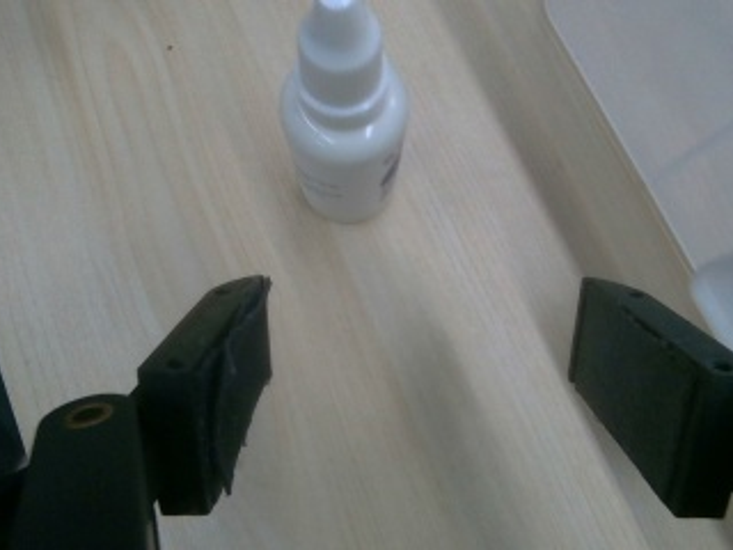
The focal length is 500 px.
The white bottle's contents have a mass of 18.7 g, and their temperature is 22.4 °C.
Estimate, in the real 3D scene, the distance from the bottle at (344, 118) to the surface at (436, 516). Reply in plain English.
The direct distance between the bottle at (344, 118) and the surface at (436, 516) works out to 11.6 centimetres.

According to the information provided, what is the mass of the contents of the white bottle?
18.7 g

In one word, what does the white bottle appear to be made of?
Plastic

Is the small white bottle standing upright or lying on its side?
Standing upright.

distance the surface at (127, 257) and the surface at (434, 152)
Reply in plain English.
From the surface at (127, 257) to the surface at (434, 152) it is 10.5 centimetres.

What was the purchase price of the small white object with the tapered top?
The photo cannot show this.

